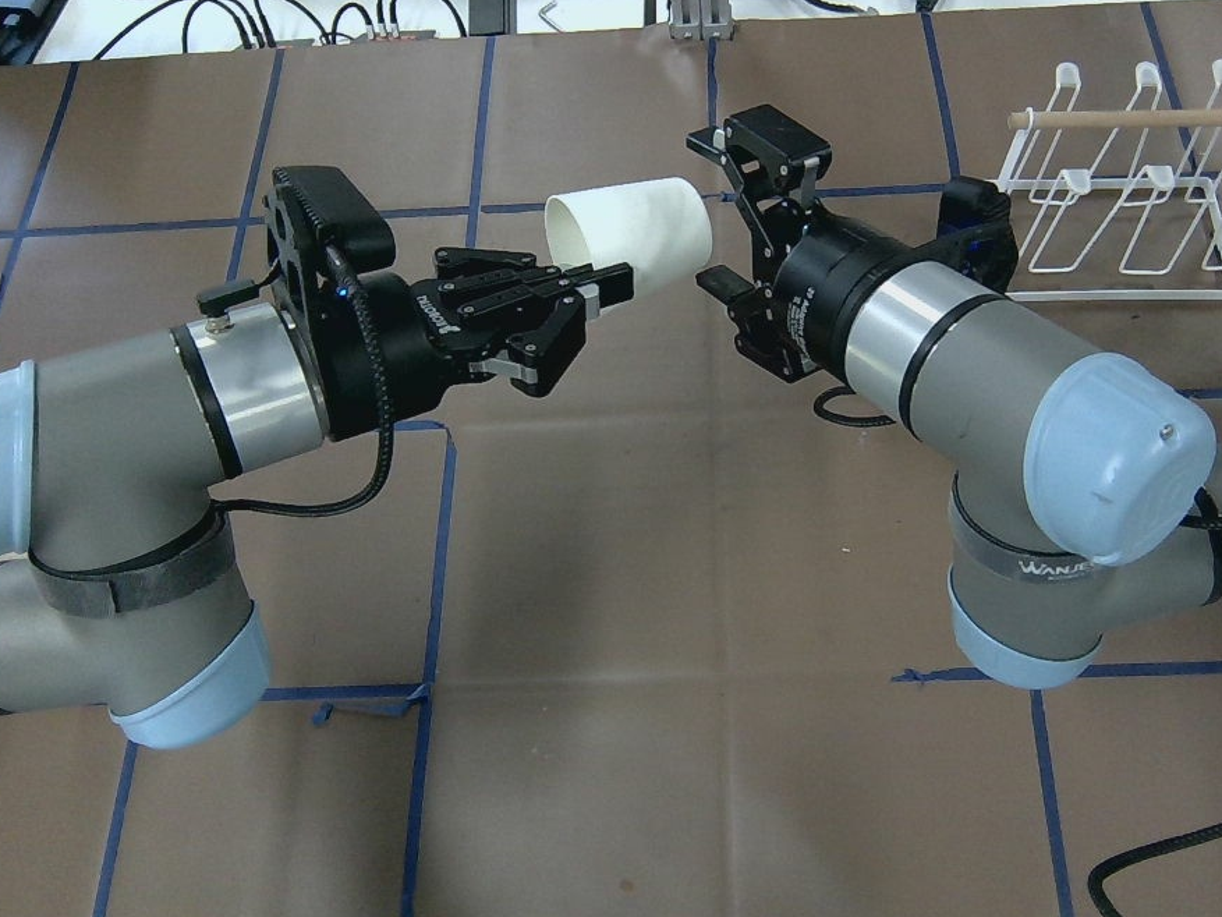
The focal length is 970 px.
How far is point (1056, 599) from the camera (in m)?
0.444
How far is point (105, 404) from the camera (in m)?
0.410
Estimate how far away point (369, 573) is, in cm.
84.1
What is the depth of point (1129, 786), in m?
0.736
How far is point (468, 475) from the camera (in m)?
0.872
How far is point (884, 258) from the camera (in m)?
0.468
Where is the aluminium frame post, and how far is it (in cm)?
(698, 3), 102.7 cm
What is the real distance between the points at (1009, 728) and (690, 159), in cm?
61.8
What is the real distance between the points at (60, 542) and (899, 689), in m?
0.584
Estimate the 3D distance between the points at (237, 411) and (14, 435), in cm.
8.2
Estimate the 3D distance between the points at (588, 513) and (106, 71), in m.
0.789
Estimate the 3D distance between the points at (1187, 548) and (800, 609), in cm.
39.4
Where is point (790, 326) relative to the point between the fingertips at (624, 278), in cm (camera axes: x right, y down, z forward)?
8.9, 3.5, -6.6
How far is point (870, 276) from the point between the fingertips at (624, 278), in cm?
15.6
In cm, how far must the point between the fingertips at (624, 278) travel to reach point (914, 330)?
19.4
